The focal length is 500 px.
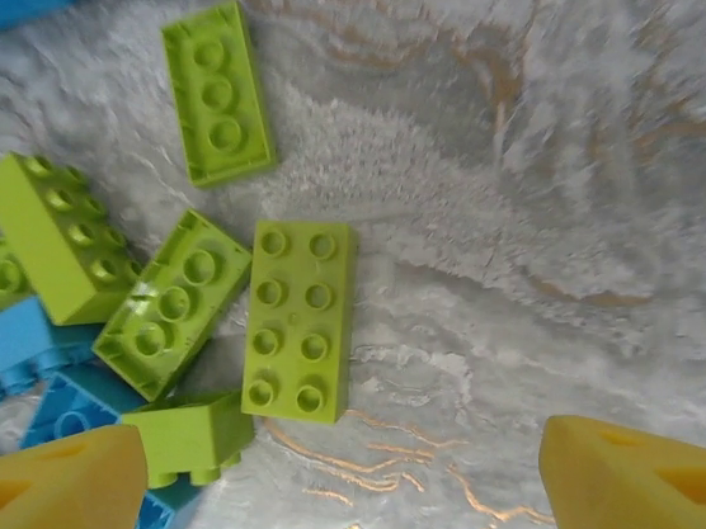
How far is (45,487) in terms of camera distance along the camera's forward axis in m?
0.066

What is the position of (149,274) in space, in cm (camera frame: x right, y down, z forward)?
(-7.3, 0.4, 17.6)

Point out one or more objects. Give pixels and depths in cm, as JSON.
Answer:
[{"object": "small green brick", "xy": [191, 440], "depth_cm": 15.0}]

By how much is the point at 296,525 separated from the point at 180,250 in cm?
10.6

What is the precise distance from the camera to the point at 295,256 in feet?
0.528

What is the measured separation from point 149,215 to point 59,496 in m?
0.142

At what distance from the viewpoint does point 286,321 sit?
159 millimetres

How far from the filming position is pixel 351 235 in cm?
16.3

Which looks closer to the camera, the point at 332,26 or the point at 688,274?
the point at 688,274

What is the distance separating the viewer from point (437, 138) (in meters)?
0.174

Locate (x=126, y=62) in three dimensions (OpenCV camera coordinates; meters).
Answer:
(-0.094, -0.084, 0.199)

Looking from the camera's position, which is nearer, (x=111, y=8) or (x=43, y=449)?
(x=43, y=449)

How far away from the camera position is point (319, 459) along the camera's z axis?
0.572ft

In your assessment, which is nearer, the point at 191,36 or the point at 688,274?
the point at 688,274

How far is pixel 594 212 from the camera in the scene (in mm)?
163

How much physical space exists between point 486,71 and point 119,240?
0.489 ft

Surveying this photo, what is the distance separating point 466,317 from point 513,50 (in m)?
0.094

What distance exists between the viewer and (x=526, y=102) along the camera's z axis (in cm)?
16.9
